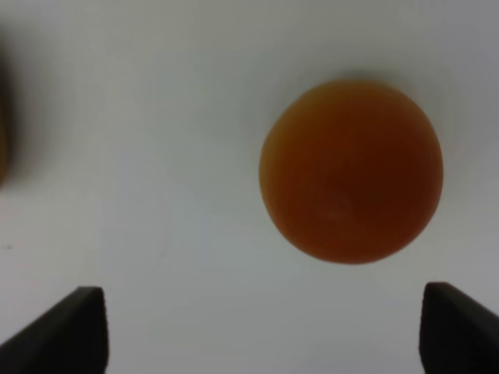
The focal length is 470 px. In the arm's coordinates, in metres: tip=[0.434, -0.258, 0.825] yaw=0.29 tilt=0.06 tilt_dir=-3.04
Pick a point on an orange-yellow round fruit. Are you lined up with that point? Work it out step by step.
Orange-yellow round fruit: at (350, 171)
Going straight down, the gripper lands at: (269, 207)
Offset right in the image ≈ 0.028 m
Offset up in the image ≈ 0.018 m
Image right, in the arm's axes = (cos(yaw), sin(yaw)) = (cos(0.29), sin(0.29)) = (0.958, 0.286)
Image up, in the arm's axes = (-sin(yaw), cos(yaw)) = (-0.286, 0.958)
Move = offset right × image right + offset up × image up = 0.028 × (0.958, 0.286) + 0.018 × (-0.286, 0.958) = (0.022, 0.025) m
Target = tip + move = (0.434, -0.258) + (0.022, 0.025) = (0.456, -0.233) m
Length of the move = √(0.022² + 0.025²) = 0.033 m
Lined up (within 0.02 m)? 0.033 ≥ 0.02, so no
